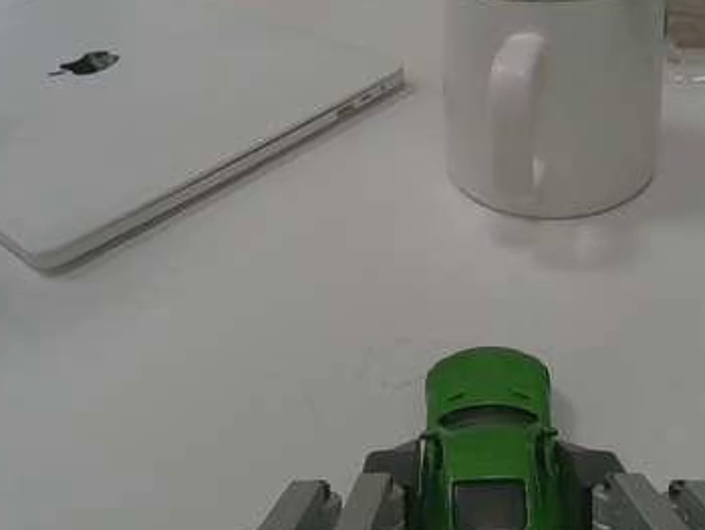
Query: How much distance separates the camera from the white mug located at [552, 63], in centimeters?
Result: 26.7
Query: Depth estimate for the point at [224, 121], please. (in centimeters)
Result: 38.4
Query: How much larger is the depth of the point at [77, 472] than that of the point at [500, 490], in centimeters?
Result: 6.0
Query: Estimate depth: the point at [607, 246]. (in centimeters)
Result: 28.8
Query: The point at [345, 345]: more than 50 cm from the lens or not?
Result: No.
